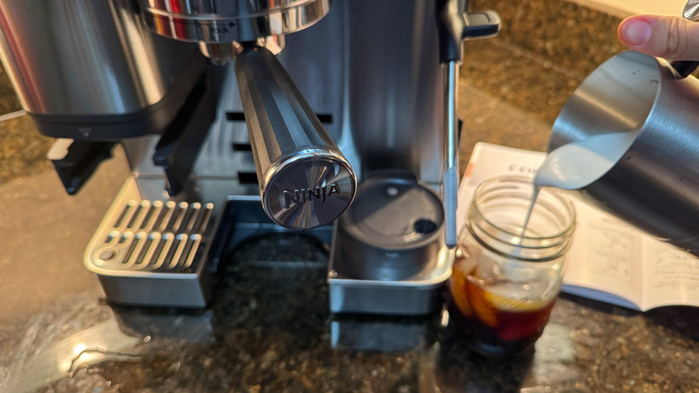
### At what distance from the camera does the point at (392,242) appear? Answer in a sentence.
Looking through the camera, the point at (392,242) is about 20.2 inches away.

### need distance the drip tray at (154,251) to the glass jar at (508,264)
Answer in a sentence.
The drip tray at (154,251) and the glass jar at (508,264) sit about 9.7 inches from each other.

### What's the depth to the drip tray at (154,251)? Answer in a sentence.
The depth of the drip tray at (154,251) is 21.1 inches.

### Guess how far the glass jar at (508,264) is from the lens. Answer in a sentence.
Seen from the camera, the glass jar at (508,264) lies at a depth of 20.2 inches.

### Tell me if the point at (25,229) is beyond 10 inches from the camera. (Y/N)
Y

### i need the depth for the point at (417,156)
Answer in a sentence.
The camera depth at the point at (417,156) is 22.7 inches.

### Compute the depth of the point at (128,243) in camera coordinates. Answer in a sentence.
The point at (128,243) lies at roughly 21.3 inches from the camera.

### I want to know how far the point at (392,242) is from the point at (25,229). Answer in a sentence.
In the real scene, the point at (392,242) and the point at (25,229) are separated by 12.0 inches, point to point.

